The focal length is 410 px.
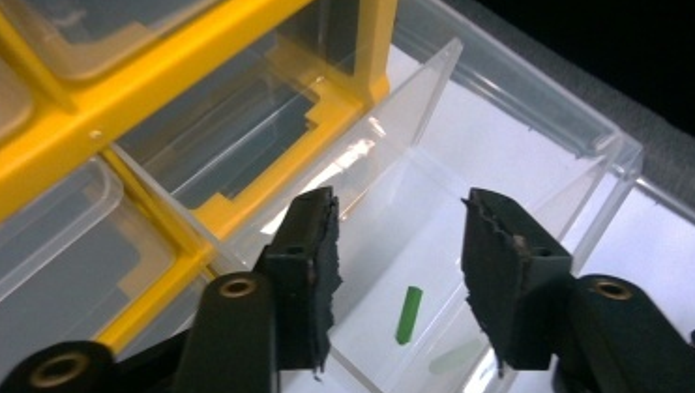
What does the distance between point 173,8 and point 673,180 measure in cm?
135.4

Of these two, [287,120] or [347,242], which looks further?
[347,242]

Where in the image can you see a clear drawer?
(529,152)

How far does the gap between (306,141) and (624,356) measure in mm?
179

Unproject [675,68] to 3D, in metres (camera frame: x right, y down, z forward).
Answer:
(0.789, -0.309, 0.949)

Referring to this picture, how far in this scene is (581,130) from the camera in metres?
0.142

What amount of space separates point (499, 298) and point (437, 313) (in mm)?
222

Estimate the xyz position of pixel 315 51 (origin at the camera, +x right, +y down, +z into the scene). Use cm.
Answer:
(-1.7, -7.7, 21.8)

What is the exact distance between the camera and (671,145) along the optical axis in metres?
1.083

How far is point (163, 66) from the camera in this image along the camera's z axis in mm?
110

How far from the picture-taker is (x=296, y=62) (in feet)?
0.722

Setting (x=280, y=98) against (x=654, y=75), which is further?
(x=654, y=75)

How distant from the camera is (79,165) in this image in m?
0.105

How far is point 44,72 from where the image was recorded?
88 mm

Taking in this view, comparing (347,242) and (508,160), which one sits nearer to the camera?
(347,242)

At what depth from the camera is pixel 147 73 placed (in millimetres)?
108

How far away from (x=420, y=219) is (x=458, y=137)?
3.60 inches

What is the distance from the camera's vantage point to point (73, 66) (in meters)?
0.095
